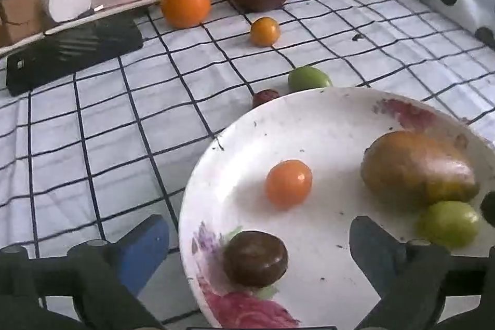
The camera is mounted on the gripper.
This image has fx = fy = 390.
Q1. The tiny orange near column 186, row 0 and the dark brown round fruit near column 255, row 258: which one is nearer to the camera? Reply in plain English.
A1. Out of the tiny orange near column 186, row 0 and the dark brown round fruit near column 255, row 258, closest to the camera is the dark brown round fruit.

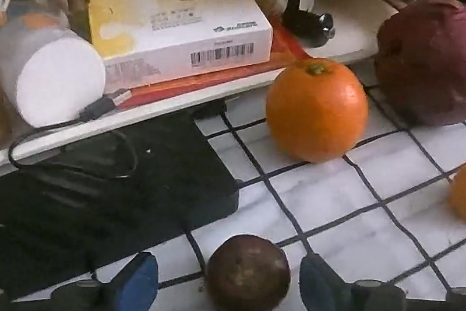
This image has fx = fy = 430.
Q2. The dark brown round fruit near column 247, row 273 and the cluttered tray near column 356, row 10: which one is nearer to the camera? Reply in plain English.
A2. Out of the dark brown round fruit near column 247, row 273 and the cluttered tray near column 356, row 10, closest to the camera is the dark brown round fruit.

